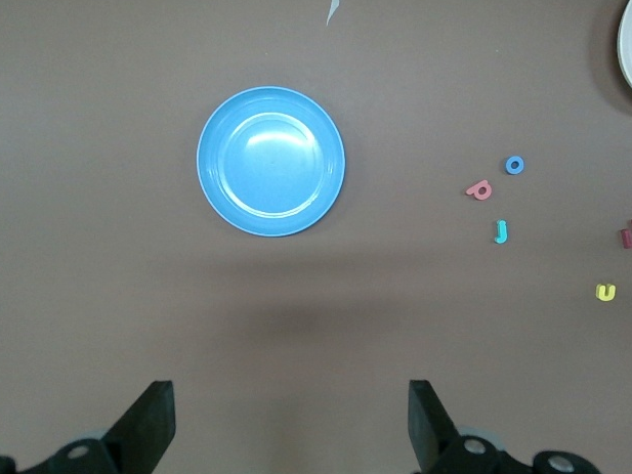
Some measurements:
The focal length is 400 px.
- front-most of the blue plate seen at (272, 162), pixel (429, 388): Pixel (429, 388).
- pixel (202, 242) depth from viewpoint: 57.2 cm.
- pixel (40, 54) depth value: 53.1 cm.
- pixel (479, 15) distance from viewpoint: 52.3 cm.
